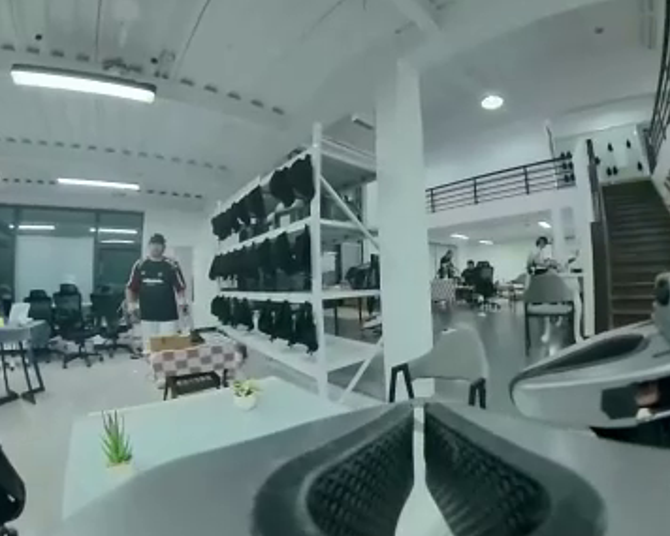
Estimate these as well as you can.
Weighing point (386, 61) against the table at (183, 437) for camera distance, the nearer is the table at (183, 437).
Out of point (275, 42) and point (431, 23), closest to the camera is point (431, 23).
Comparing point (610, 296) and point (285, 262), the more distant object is point (610, 296).
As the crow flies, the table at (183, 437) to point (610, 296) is three hundred fifty-two centimetres.
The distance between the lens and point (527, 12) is one hundred three centimetres.
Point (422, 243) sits one hundred seventy-two centimetres from the camera.
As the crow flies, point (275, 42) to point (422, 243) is one hundred ninety-three centimetres.
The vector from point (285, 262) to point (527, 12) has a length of two hundred ten centimetres.
